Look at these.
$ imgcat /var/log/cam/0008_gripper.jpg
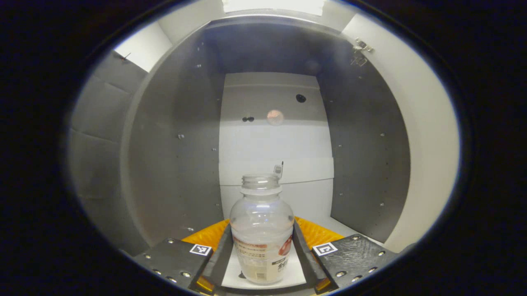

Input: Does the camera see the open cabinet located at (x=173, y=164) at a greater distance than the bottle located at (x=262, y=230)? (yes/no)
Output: yes
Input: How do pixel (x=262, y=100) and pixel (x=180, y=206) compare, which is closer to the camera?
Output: pixel (x=180, y=206)
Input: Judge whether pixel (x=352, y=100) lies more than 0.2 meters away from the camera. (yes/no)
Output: yes
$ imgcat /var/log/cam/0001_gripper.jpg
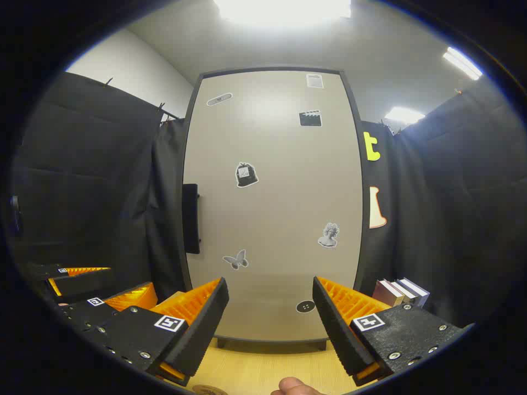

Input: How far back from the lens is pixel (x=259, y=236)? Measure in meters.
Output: about 0.316 meters
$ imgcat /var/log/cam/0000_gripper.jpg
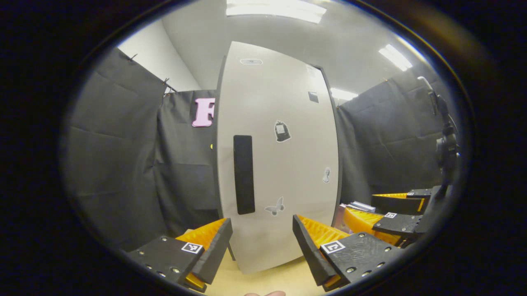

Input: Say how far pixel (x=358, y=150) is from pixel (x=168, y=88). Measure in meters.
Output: about 2.125 meters
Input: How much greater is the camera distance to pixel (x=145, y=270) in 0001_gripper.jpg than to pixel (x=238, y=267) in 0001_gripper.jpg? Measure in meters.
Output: about 0.447 meters
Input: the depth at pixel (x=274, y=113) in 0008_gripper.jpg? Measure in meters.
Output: about 0.427 meters
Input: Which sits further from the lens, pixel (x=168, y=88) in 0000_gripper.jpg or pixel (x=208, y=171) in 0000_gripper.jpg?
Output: pixel (x=168, y=88) in 0000_gripper.jpg
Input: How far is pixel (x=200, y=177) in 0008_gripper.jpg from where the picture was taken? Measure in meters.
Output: about 0.247 meters
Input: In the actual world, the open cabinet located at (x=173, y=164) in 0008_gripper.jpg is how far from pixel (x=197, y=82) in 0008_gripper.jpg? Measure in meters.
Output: about 0.190 meters
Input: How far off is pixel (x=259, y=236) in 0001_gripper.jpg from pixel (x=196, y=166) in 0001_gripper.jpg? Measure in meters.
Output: about 0.205 meters
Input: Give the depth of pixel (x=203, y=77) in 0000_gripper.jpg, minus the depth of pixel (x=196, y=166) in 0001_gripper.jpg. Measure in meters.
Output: 1.781 meters
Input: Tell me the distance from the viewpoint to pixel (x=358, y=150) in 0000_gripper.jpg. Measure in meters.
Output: about 0.871 meters
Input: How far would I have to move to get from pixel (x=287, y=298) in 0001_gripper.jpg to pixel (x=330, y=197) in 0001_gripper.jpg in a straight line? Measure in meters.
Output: about 0.251 meters
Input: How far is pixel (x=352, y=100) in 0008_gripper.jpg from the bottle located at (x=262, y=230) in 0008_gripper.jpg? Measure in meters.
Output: about 0.382 meters
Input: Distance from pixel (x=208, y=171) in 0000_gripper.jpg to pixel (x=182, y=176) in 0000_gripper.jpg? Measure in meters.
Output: about 0.227 meters
